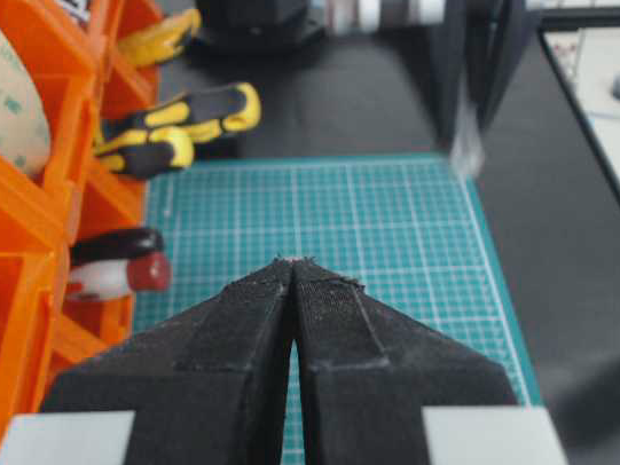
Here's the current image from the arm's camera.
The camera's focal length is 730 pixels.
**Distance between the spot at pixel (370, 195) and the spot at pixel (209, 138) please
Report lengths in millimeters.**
The distance is about 225 mm.

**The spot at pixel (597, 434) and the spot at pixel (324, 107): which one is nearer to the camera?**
Closer: the spot at pixel (597, 434)

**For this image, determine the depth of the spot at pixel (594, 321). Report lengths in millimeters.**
533 mm, roughly.

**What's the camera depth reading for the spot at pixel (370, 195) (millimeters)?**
Depth: 616 mm.

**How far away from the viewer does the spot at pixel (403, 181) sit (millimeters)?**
628 mm, roughly.

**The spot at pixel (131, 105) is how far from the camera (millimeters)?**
454 mm from the camera.

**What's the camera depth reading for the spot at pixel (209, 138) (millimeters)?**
421 mm, roughly.

